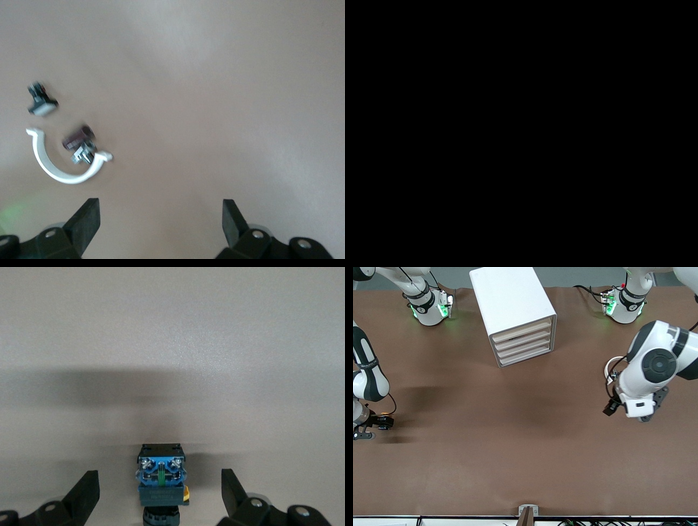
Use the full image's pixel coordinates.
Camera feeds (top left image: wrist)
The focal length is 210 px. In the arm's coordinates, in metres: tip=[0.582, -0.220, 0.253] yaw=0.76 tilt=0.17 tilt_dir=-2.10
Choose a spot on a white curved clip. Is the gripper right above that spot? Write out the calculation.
White curved clip: at (53, 167)
Going straight down, the gripper lands at: (190, 145)
Gap right in the picture ≈ -0.316 m
Gap up in the picture ≈ -0.060 m
Picture right, in the arm's axes = (cos(yaw), sin(yaw)) = (cos(0.76), sin(0.76)) = (0.725, 0.689)
Picture up, in the arm's axes = (-sin(yaw), cos(yaw)) = (-0.689, 0.725)
Move = gap right * picture right + gap up * picture up = -0.316 * (0.725, 0.689) + (-0.060) * (-0.689, 0.725) = (-0.188, -0.261) m
Goal = tip + move = (0.582, -0.220) + (-0.188, -0.261) = (0.394, -0.481) m
Length of the move = sqrt((-0.188)^2 + (-0.261)^2) = 0.322 m
Lined up (within 0.02 m)? 0.322 >= 0.02, so no
